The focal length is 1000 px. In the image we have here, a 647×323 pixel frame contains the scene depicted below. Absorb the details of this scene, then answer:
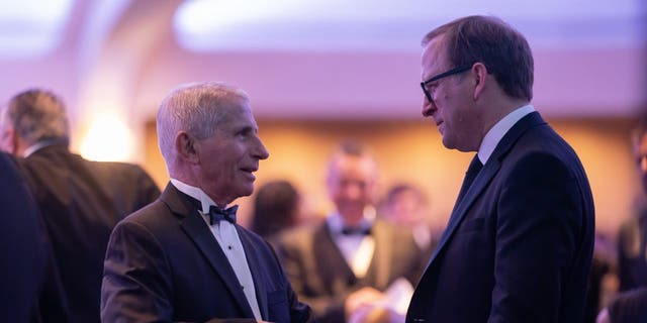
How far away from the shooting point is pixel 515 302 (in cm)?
246

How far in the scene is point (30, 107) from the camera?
3863 millimetres

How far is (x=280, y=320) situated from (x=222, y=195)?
1.32 feet

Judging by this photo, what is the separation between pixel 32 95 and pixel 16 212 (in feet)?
2.09

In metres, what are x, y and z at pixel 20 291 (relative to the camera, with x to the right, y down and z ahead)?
(-1.01, 0.44, 3.37)

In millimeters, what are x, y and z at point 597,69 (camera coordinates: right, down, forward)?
(3426, -1155, 12531)

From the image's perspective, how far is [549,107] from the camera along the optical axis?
12.8 metres

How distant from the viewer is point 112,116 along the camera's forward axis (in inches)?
437

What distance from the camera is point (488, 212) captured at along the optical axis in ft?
8.60

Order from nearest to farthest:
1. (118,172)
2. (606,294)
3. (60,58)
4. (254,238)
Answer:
(254,238) < (118,172) < (606,294) < (60,58)

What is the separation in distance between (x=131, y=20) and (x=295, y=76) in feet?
8.57

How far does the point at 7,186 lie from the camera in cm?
344

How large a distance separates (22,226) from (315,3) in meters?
9.20

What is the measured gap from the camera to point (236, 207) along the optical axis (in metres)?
2.94

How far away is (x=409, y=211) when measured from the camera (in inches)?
336

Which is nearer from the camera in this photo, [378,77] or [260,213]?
[260,213]

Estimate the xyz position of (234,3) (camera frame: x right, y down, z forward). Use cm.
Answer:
(-110, -195, 1240)

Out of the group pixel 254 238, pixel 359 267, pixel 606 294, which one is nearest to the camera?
pixel 254 238

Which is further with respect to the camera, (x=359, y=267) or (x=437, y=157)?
(x=437, y=157)

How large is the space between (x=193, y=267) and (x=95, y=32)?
27.8 ft

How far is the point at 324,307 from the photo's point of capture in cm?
468

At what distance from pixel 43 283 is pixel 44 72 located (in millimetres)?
8541
